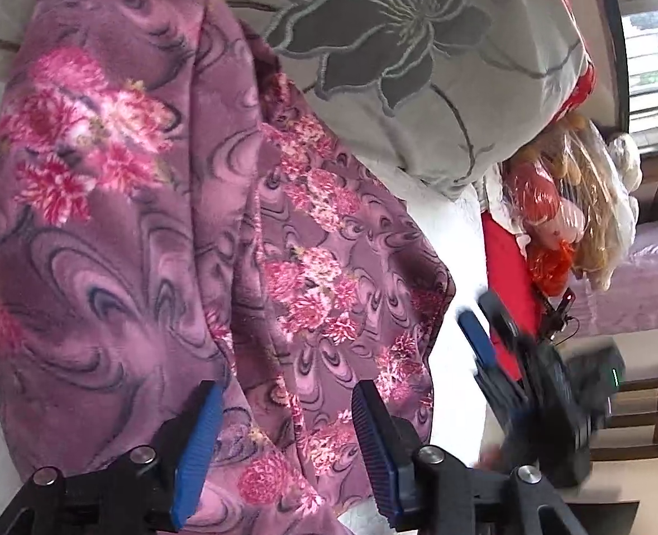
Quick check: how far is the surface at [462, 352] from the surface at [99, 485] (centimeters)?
Roughly 42.7 centimeters.
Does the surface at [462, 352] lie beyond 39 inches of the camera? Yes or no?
No.
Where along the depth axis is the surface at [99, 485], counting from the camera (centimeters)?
Roughly 5.5 centimeters.
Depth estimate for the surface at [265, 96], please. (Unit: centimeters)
Roughly 17.6 centimeters.
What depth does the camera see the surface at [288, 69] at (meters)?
Roughly 0.187 meters.
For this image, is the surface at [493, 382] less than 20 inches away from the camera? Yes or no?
Yes.
